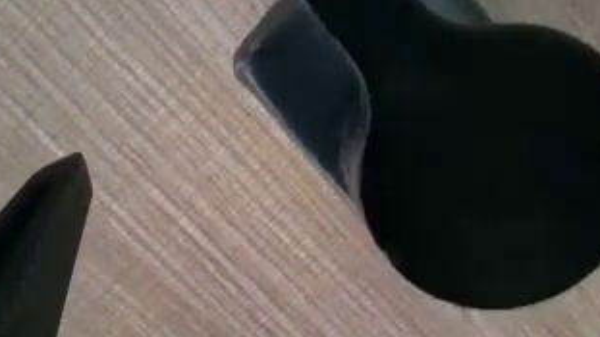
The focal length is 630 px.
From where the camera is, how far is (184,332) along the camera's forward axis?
0.654 ft

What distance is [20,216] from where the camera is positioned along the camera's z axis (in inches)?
4.01

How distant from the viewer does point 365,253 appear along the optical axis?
19.8cm

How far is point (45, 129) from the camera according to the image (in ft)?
0.612

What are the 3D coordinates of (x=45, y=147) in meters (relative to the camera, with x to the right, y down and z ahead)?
(-0.077, -0.006, 0.188)

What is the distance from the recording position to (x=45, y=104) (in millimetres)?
185

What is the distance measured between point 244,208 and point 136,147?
3.7 cm

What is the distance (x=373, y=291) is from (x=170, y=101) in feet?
0.282

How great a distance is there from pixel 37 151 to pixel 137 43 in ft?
0.147

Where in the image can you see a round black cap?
[500, 166]

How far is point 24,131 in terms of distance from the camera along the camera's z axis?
0.612 feet

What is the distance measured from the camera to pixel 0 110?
0.185 meters

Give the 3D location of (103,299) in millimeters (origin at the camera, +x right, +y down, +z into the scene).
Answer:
(-63, 42, 197)

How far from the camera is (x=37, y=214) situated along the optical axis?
10.3cm

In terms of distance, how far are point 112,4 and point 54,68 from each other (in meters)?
0.025
